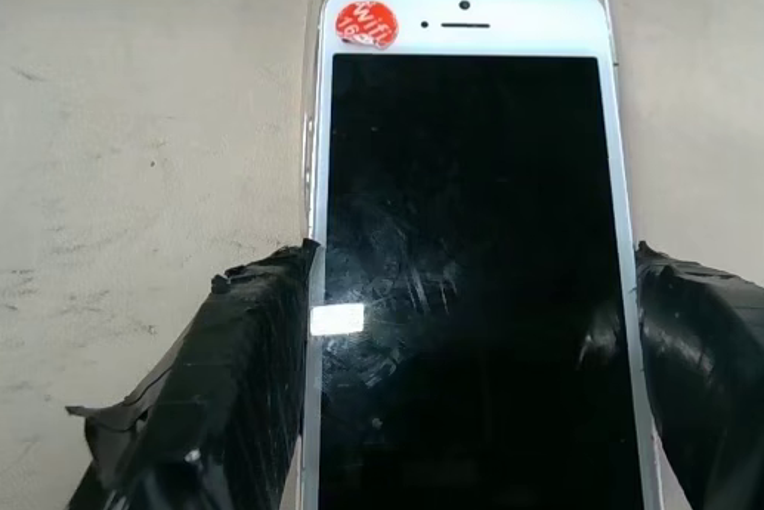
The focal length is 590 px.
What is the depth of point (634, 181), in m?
0.121
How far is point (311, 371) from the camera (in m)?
0.097
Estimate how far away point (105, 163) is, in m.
0.115
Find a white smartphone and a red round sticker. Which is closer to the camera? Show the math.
White smartphone: at (476, 447), depth ≈ 9.2 cm
Red round sticker: at (365, 22), depth ≈ 11.6 cm
Compare the depths: 9.2 < 11.6
Closer to the camera: white smartphone
